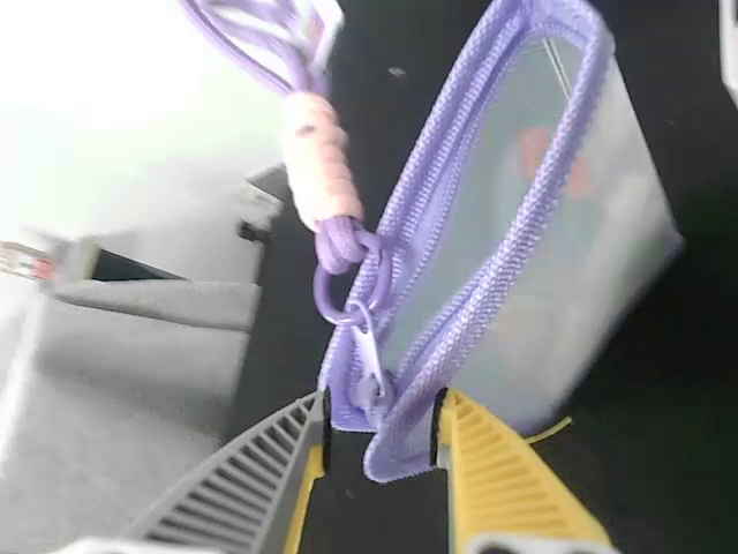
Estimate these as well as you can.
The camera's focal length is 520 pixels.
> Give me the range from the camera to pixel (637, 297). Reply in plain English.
The z-distance from the camera to pixel (637, 297) is 11.3 in.
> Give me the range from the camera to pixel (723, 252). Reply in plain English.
The z-distance from the camera to pixel (723, 252) is 10.4 in.
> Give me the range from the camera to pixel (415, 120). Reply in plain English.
The z-distance from the camera to pixel (415, 120) is 19.8 in.
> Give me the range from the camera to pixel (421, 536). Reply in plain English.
The z-distance from the camera to pixel (421, 536) is 14.2 in.
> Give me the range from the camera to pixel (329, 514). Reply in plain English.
The z-distance from the camera to pixel (329, 514) is 17.4 in.
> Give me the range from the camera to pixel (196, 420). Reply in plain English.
The z-distance from the camera to pixel (196, 420) is 26.6 in.
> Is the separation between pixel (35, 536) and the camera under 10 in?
no
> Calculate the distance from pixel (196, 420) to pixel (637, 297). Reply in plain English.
Measured in 3D, the distance from pixel (196, 420) to pixel (637, 297) is 22.0 in.
